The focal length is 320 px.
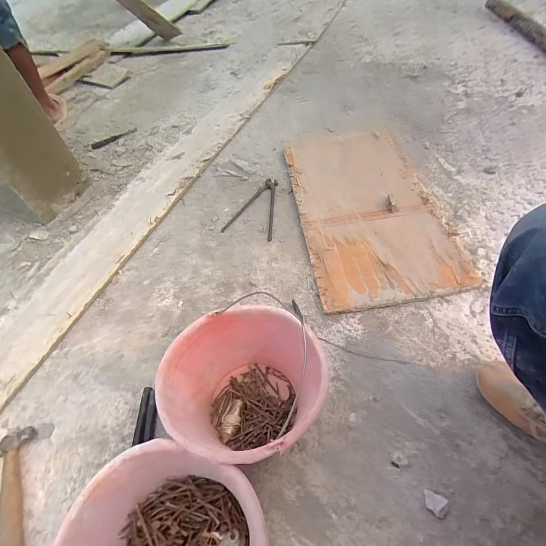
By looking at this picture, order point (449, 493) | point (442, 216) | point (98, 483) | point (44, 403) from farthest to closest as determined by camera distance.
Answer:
point (442, 216) > point (44, 403) > point (449, 493) > point (98, 483)

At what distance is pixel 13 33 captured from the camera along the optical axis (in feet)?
3.419

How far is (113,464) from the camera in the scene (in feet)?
1.398

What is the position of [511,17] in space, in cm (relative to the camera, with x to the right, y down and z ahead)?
(116.4, -124.8, 157.9)

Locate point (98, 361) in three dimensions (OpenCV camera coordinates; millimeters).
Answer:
(-371, 189, 688)

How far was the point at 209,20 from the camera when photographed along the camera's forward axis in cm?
170.4

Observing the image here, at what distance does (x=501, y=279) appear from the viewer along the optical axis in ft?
1.121

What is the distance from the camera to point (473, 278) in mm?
712

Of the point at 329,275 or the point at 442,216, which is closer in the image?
the point at 329,275

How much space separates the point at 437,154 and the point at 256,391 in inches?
35.57

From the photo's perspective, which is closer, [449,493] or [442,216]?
[449,493]

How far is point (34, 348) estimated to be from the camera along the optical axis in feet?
2.310

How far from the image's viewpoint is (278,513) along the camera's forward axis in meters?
0.507

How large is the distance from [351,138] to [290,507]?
39.89 inches

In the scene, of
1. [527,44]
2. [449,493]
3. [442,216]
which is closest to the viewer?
[449,493]

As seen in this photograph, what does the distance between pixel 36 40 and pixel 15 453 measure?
2.081 m

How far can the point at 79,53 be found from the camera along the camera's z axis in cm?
147.6

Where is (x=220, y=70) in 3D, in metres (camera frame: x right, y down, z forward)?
(-0.235, -0.915, 1.460)

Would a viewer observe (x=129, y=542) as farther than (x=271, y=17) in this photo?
No

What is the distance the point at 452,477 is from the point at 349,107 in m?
1.212

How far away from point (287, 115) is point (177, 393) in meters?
1.093

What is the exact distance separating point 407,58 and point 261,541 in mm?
1817

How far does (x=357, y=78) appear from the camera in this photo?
1362 mm
